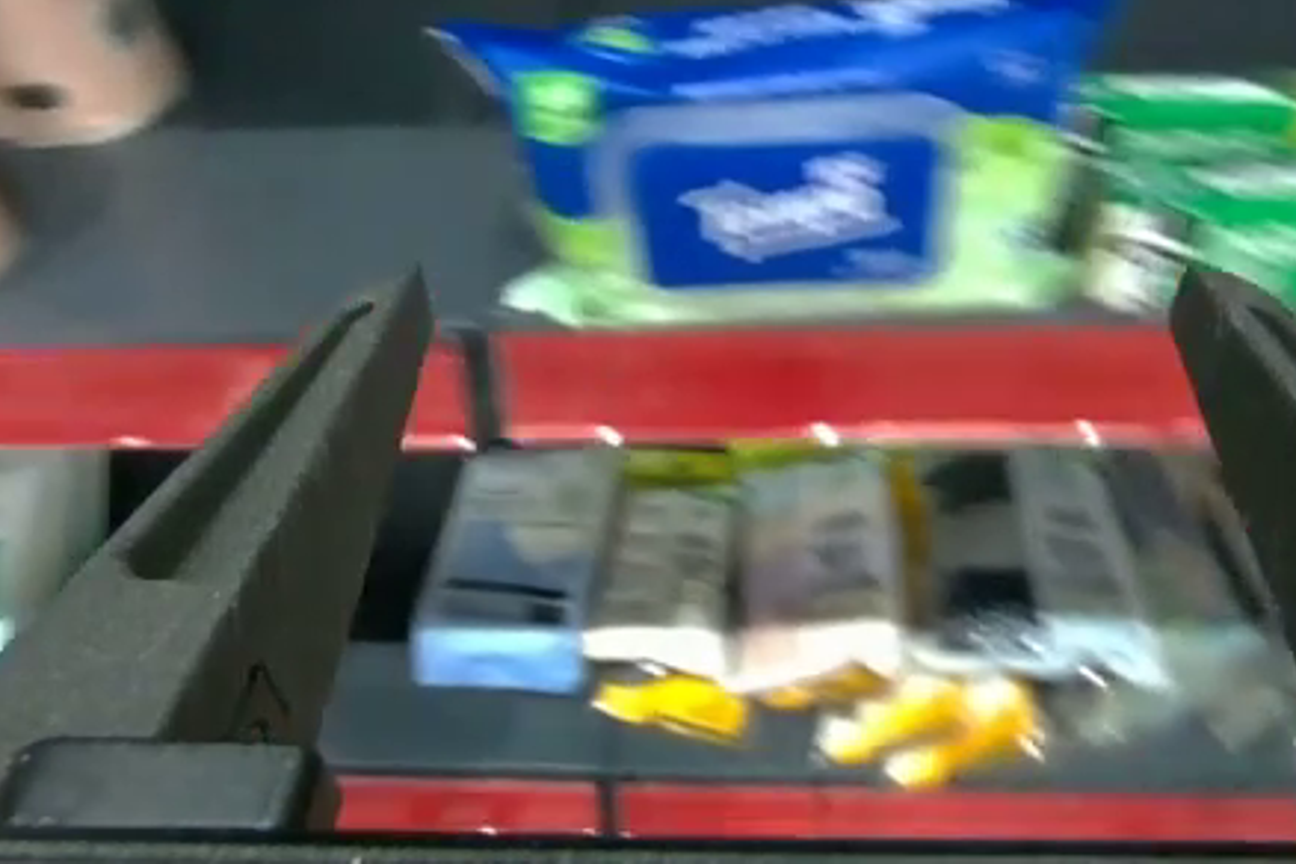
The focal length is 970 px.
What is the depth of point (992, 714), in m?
0.639
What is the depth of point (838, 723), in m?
0.664
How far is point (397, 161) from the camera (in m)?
0.436
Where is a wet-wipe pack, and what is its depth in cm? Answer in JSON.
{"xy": [800, 143], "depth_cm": 30.5}
